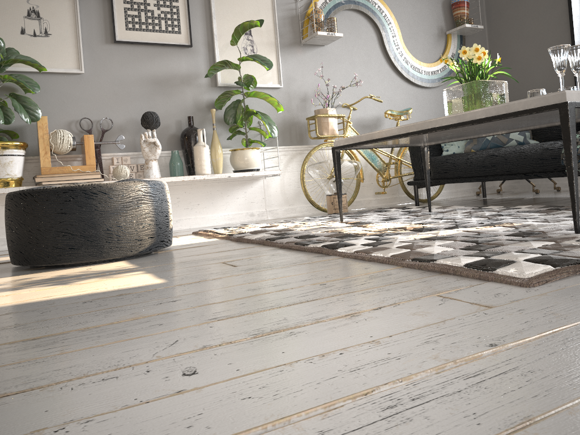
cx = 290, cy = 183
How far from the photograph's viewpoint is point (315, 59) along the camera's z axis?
174 inches

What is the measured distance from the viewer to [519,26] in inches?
202

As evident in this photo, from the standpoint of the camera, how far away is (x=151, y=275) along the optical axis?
1681 millimetres

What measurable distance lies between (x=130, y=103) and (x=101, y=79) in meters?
0.25

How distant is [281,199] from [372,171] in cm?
99

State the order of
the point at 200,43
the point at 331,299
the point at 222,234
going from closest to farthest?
the point at 331,299, the point at 222,234, the point at 200,43

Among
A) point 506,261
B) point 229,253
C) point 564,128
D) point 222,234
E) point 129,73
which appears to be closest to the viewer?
point 506,261

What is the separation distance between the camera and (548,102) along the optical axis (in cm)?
175

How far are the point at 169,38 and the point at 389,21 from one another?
216 cm

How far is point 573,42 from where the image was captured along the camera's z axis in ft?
15.1

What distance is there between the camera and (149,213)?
222 centimetres

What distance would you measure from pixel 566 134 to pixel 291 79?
113 inches

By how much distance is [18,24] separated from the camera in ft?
10.9

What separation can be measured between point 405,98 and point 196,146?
229 centimetres

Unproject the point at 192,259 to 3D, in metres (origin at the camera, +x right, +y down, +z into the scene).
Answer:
(-0.39, 0.30, 2.01)

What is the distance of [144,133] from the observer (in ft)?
11.4

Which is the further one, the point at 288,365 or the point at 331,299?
the point at 331,299

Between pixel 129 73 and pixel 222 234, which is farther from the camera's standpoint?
pixel 129 73

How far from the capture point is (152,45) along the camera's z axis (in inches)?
148

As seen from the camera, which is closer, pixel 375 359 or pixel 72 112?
pixel 375 359

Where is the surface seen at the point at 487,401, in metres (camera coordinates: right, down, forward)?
(0.23, 0.25, 0.57)

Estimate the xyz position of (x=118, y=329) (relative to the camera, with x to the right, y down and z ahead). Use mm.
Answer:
(-348, 297, 1018)

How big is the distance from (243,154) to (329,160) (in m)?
0.67
